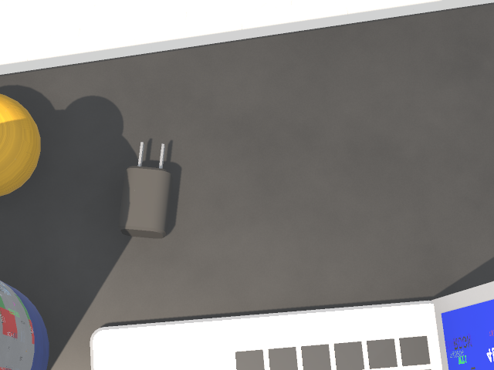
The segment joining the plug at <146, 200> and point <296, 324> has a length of 11.3 cm.
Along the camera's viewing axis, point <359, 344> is 51.6 cm out.
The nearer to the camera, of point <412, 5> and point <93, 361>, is point <93, 361>.
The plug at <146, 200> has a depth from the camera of 52.1 cm.
